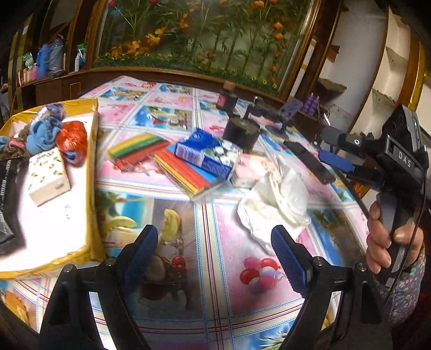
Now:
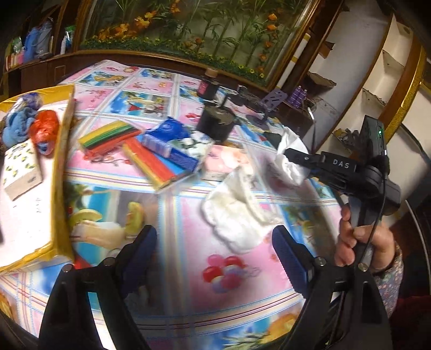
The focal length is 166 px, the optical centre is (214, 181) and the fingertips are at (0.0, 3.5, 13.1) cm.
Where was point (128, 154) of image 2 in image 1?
[160, 164]
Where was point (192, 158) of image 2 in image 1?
[225, 166]
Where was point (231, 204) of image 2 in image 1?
[263, 209]
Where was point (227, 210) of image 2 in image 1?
[260, 214]
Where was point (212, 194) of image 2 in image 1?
[244, 200]
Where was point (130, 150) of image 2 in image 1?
[162, 160]
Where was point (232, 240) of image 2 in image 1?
[267, 243]
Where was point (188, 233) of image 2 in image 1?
[224, 237]
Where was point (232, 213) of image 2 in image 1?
[265, 217]
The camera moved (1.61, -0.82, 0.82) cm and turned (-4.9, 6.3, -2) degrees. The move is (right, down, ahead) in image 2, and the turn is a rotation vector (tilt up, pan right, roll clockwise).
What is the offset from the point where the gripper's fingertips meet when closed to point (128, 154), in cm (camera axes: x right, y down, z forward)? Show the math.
Same point in image 1: (160, 164)
Lens distortion: too large to triangulate
Depth ≈ 17.6 cm
Right of the camera ≈ -10.2 cm
Down from the camera ≈ -3.1 cm
Offset = (right, down, depth) - fingertips = (-10.2, -3.1, 17.6) - (0.0, 3.5, 13.1) = (-10.2, -6.6, 4.5) cm
Is that point where the fingertips would close? no
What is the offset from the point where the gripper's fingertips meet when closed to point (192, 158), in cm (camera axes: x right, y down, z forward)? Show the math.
Same point in image 1: (225, 166)
Lens distortion: small
Corrected for the turn = (225, 166) rotated by (4.9, -6.3, 2) degrees = (208, 152)
Disparity in x = 208 - 192 = 16 px
Pixels from centre = 208 - 214 = -6 px
Depth = (focal length × move right - pixels from centre × move ahead) / disparity = (166 × 1.61 - (-6) × 0.82) / 16 = (267.26 - (-4.92)) / 16 = 272.18 / 16 = 17.0 cm
Right of the camera = (x - centre x) × depth / focal length = (192 - 214) × 17.0 / 166 = -2.3 cm
Down from the camera = (y - centre y) × depth / focal length = (158 - 181) × 17.0 / 166 = -2.4 cm
Offset = (right, down, depth) - fingertips = (-2.3, -2.4, 17.0) - (0.0, 3.5, 13.1) = (-2.3, -5.9, 3.9) cm
Is that point where the fingertips would close? no
